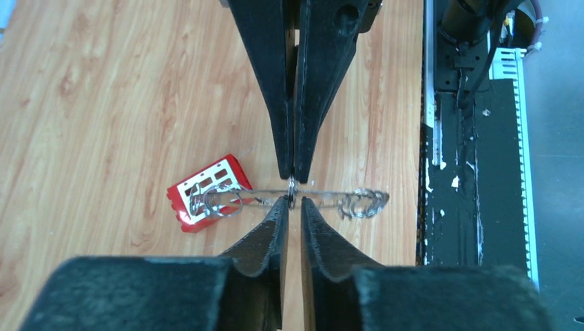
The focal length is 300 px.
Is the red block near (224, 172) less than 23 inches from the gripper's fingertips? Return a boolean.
true

